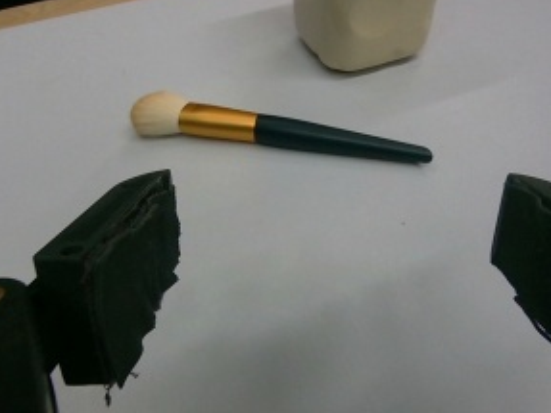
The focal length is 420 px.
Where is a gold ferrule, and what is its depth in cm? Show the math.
Position in the image: (208, 120)
Edges: (179, 117), (253, 126)
Size in the image = sqrt((253 - 179)^2 + (126 - 117)^2) = 75 px
Physical size ≈ 4.5 cm
Distance = focal length * physical size / size in the image = 420 * 4.5 / 75 = 25.2 cm
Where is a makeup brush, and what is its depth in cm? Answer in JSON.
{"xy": [166, 114], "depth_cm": 24.4}
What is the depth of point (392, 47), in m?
0.28
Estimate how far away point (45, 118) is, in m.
0.27
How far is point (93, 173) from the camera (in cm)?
23.6
